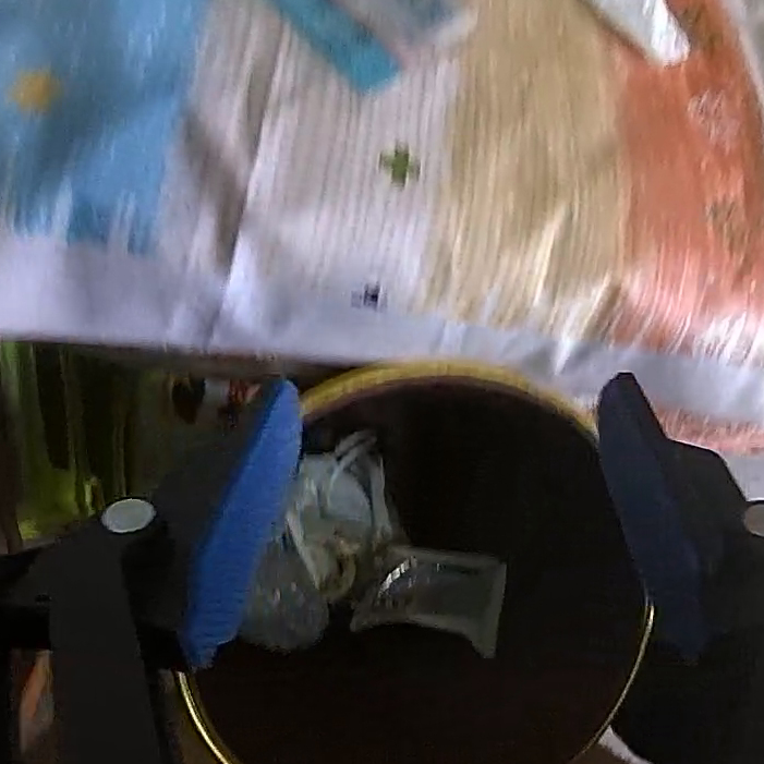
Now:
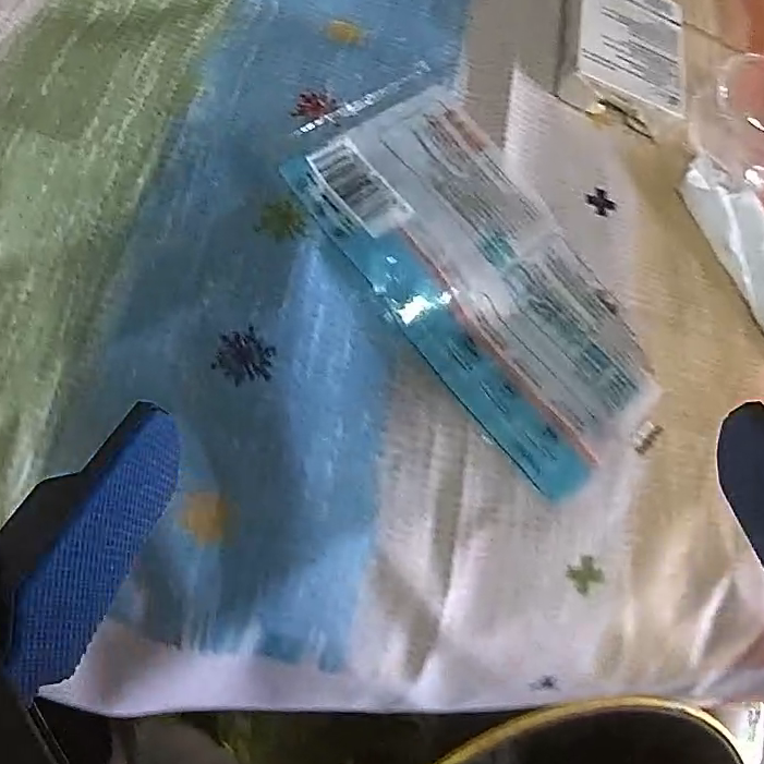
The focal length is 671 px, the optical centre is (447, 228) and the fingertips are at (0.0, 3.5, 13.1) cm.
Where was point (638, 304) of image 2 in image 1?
out of view
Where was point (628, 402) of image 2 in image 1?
[443, 23]
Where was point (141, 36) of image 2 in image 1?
out of view
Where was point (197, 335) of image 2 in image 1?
out of view
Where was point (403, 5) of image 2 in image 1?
out of view
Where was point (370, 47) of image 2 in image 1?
out of view
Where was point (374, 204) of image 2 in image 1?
out of view
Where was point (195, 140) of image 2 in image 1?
out of view
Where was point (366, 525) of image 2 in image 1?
[178, 90]
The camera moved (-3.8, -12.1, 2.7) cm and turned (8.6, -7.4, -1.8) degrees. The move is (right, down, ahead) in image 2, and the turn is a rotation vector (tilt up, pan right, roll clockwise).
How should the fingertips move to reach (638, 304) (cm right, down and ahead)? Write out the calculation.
Same point in image 1: out of view, so can't triangulate
Depth by eye ≈ 30.4 cm
Right of the camera ≈ 8.9 cm
Down from the camera ≈ 3.5 cm
From the fingertips = (right, down, depth) - fingertips = (8.9, 3.5, 30.4) - (0.0, 3.5, 13.1) = (8.9, 0.0, 17.3) cm
Would closing now pinch that exact spot? no
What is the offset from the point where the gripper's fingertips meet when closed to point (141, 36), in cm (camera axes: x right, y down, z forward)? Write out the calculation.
Same point in image 1: out of view, so can't triangulate
Depth by eye ≈ 28.2 cm
Right of the camera ≈ -14.3 cm
Down from the camera ≈ -9.0 cm
From the fingertips = (right, down, depth) - fingertips = (-14.3, -9.0, 28.2) - (0.0, 3.5, 13.1) = (-14.3, -12.5, 15.1) cm
Would closing now pinch that exact spot? no
